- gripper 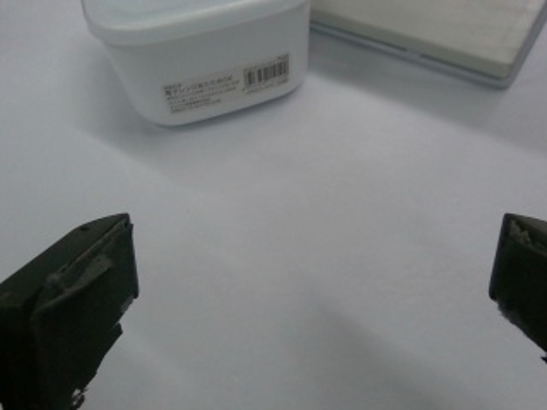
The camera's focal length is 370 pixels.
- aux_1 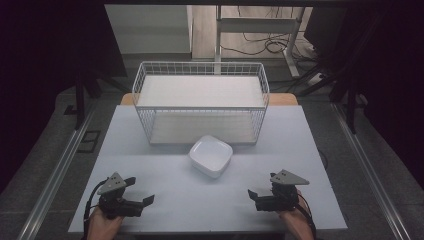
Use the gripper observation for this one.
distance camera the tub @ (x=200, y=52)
It's 180 millimetres away.
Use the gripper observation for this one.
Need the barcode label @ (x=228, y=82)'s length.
Roughly 69 millimetres at its longest.
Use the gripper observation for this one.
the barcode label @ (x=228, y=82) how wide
Close to 15 millimetres.
